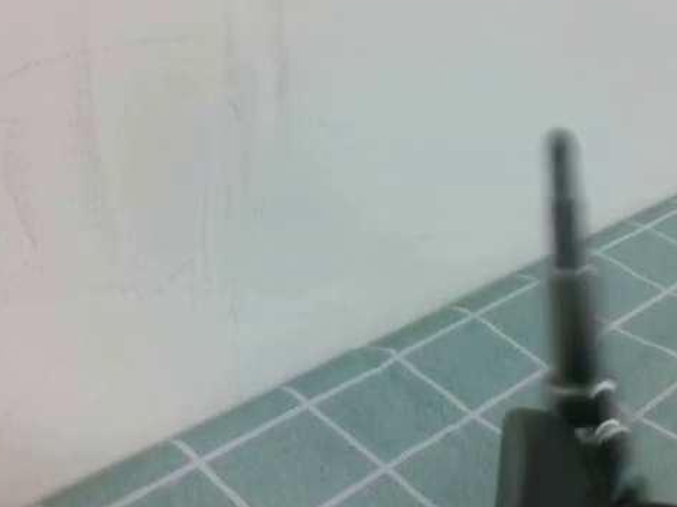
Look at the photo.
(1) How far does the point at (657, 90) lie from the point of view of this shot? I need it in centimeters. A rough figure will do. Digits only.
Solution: 46
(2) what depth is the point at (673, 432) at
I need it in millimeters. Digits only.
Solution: 329
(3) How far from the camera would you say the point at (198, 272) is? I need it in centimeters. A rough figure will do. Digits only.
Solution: 31
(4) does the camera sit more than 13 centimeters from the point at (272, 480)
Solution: Yes
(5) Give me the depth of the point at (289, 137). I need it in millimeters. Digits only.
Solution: 310
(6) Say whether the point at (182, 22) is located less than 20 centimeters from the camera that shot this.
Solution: No
